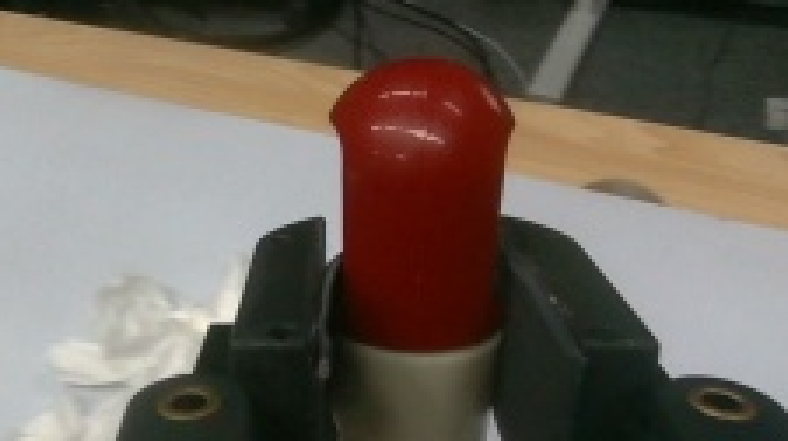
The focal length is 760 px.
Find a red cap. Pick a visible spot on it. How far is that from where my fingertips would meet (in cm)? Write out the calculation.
Where the fingertips would meet: pixel (395, 288), depth: about 11.2 cm
Red cap: pixel (422, 204), depth: about 8.3 cm
Ahead = object depth - fingertip depth = 8.3 - 11.2 = -2.9 cm
Right of the fingertips: about 0.1 cm
Down from the fingertips: about -1.1 cm
Straight-line distance = sqrt(ahead^2 + right^2 + down^2) = sqrt((-2.9)^2 + 0.1^2 + (-1.1)^2) = 3.1 cm
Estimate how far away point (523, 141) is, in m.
0.466
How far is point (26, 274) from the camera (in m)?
0.387
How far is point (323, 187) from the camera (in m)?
0.419
